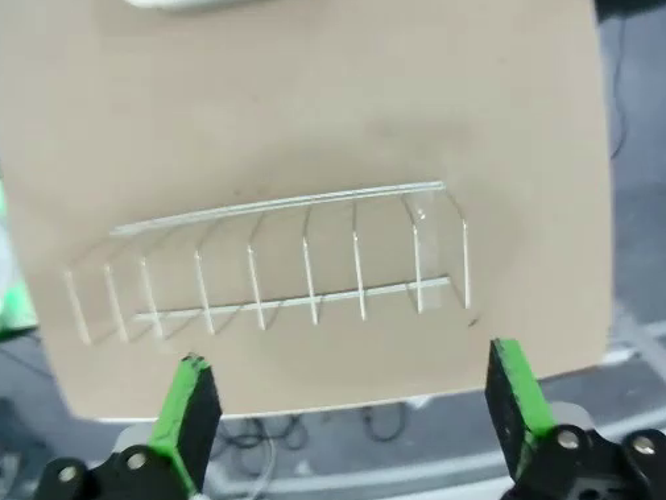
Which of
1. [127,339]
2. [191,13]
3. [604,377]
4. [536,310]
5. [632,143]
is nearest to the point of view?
[191,13]

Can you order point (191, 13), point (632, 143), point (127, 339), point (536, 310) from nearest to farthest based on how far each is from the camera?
1. point (191, 13)
2. point (536, 310)
3. point (127, 339)
4. point (632, 143)

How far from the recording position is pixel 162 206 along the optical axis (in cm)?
41.4

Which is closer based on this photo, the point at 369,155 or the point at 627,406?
the point at 369,155

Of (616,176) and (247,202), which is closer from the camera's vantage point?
(247,202)

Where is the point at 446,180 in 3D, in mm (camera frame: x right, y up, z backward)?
(96, 59, -396)

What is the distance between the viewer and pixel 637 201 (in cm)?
125.2

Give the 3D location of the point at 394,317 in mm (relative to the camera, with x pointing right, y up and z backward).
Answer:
(56, -61, -431)

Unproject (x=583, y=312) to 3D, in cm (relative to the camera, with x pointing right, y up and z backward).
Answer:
(24.4, -6.1, -42.3)

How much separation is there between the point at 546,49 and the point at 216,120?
290 mm

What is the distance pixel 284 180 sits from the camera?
40.3cm

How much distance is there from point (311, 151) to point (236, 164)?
0.065m

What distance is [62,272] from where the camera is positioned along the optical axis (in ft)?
1.435

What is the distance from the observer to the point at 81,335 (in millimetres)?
456

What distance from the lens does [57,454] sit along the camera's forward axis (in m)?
1.631

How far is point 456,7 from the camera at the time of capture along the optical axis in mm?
356

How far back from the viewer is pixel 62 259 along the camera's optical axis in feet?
1.421

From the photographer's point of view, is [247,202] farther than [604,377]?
No

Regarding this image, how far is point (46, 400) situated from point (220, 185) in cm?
166.5

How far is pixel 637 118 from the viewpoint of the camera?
1.185 metres

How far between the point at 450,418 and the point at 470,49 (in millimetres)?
1356

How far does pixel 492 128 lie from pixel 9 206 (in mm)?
478

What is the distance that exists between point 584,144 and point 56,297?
0.538 m
